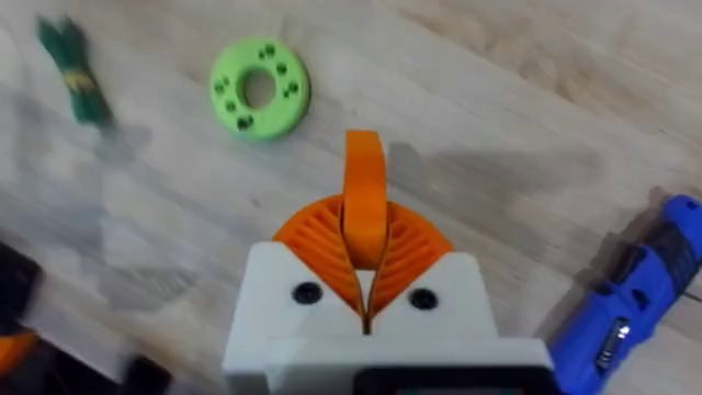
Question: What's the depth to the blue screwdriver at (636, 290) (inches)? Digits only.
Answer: 12.6

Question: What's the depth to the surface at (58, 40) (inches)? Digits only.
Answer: 14.6

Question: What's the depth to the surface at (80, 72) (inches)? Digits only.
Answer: 14.9

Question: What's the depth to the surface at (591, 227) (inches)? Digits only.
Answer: 14.0

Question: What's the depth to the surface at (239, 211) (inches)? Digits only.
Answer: 15.4

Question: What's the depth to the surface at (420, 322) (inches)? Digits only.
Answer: 4.9

